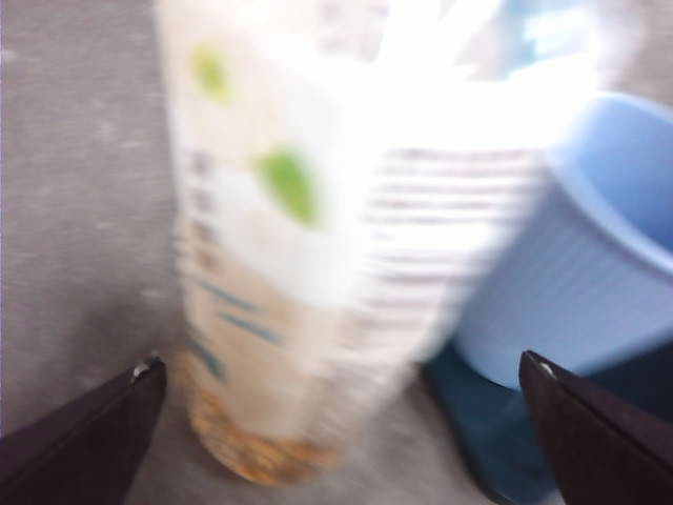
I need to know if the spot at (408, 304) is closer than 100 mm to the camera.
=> Yes
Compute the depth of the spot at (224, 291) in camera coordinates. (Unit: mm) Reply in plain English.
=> The camera is separated from the spot at (224, 291) by 90 mm.
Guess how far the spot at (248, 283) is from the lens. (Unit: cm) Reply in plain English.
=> From the viewpoint of this photo, the spot at (248, 283) is 8.2 cm away.
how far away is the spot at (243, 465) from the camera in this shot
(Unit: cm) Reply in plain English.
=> The spot at (243, 465) sits 16.5 cm from the camera.
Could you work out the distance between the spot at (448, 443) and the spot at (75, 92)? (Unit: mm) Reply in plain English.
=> The segment joining the spot at (448, 443) and the spot at (75, 92) has a length of 272 mm.
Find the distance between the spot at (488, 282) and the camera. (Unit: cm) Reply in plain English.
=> From the lens, the spot at (488, 282) is about 19.0 cm away.
